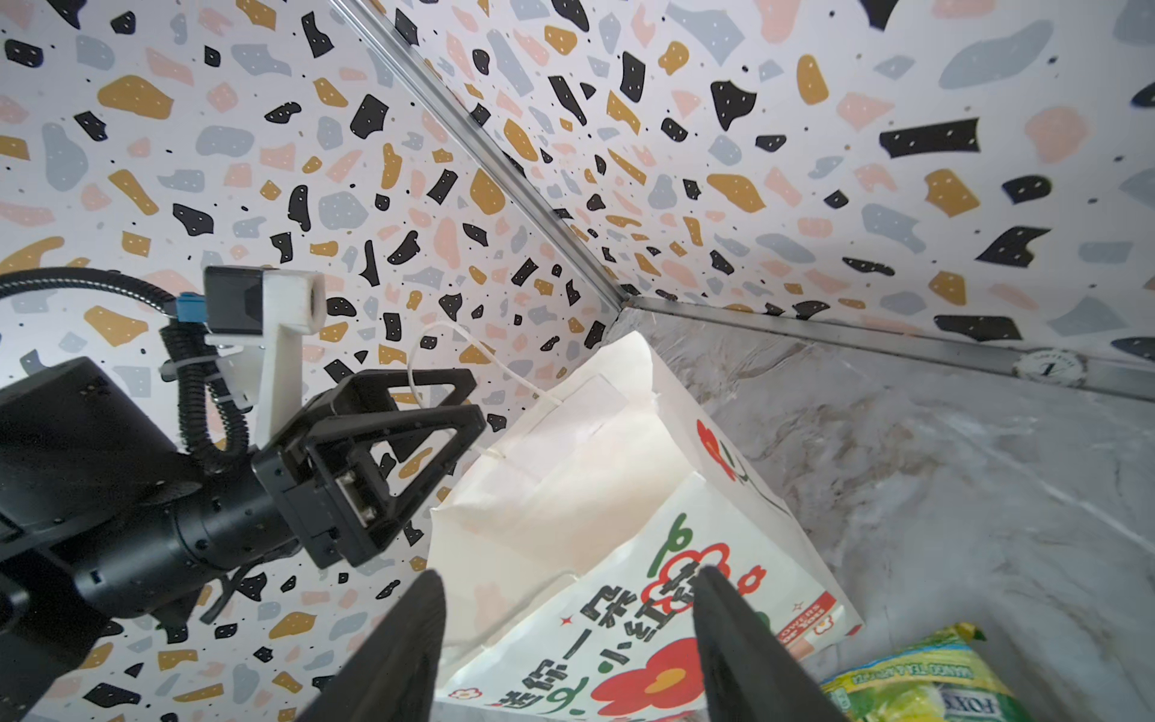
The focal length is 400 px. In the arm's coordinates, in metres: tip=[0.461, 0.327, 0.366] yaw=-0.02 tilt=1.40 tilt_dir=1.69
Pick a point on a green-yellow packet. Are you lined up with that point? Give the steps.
Green-yellow packet: pixel (932, 683)
Going straight down, the gripper lands: below the picture
Error right in the picture ≈ 0.045 m
Error up in the picture ≈ 0.031 m
Picture right, in the arm's axes = (cos(yaw), sin(yaw)) = (cos(-0.02), sin(-0.02)) = (1.000, -0.020)
Picture up, in the arm's axes = (-sin(yaw), cos(yaw)) = (0.020, 1.000)
Move = error right * picture right + error up * picture up = 0.045 * (1.000, -0.020) + 0.031 * (0.020, 1.000) = (0.046, 0.030) m
New position = tip + move = (0.461, 0.327) + (0.046, 0.030) = (0.507, 0.357) m
Distance to move = sqrt(0.046^2 + 0.030^2) = 0.055 m
Lined up (within 0.02 m)? 0.055 >= 0.02, so no
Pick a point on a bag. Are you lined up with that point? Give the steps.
Bag: pixel (583, 623)
Going straight down, the gripper lands: below the picture
Error right in the picture ≈ -0.077 m
Error up in the picture ≈ 0.038 m
Picture right, in the arm's axes = (cos(yaw), sin(yaw)) = (cos(-0.02), sin(-0.02)) = (1.000, -0.020)
Picture up, in the arm's axes = (-sin(yaw), cos(yaw)) = (0.020, 1.000)
Move = error right * picture right + error up * picture up = -0.077 * (1.000, -0.020) + 0.038 * (0.020, 1.000) = (-0.076, 0.040) m
New position = tip + move = (0.461, 0.327) + (-0.076, 0.040) = (0.385, 0.367) m
Distance to move = sqrt((-0.076)^2 + 0.040^2) = 0.086 m
Lined up (within 0.02 m)? 0.086 >= 0.02, so no
